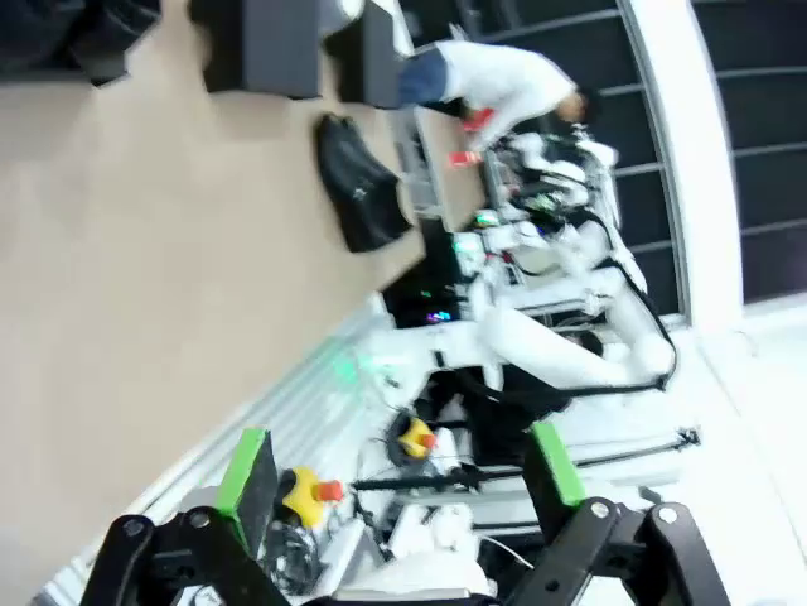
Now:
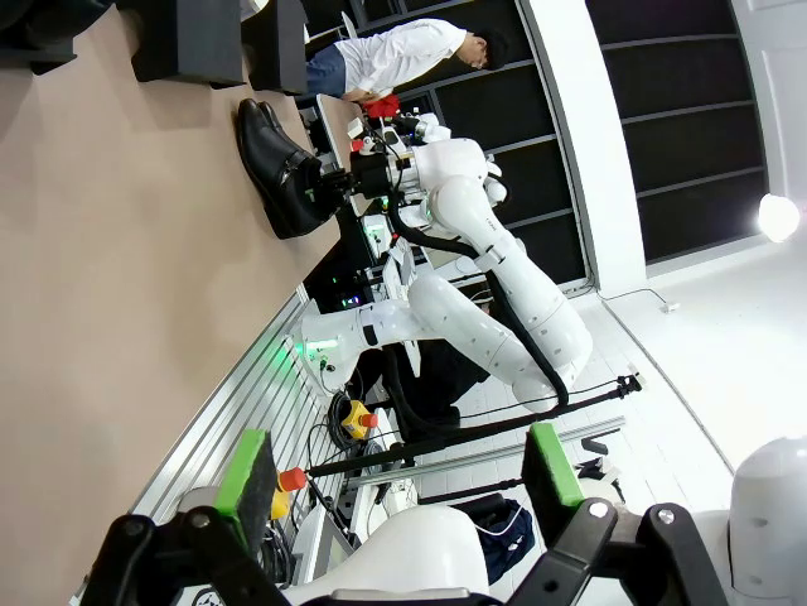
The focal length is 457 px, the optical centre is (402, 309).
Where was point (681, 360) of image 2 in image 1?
[763, 411]
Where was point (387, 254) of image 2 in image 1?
[477, 273]
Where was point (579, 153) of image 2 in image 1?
[682, 184]
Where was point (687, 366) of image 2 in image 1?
[768, 419]
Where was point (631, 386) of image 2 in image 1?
[690, 440]
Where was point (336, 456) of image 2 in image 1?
[386, 472]
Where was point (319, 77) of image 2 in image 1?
[419, 85]
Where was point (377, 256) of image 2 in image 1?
[465, 274]
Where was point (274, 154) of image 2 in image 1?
[350, 169]
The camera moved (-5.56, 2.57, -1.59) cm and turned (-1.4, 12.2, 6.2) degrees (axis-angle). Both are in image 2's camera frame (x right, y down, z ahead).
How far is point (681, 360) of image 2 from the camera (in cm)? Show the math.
In image 1: (763, 411)
Lens distortion: too large to triangulate
Estimated depth ≈ 278.3 cm
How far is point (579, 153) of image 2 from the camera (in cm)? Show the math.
In image 1: (682, 184)
Lens distortion: too large to triangulate
Estimated depth ≈ 345.7 cm
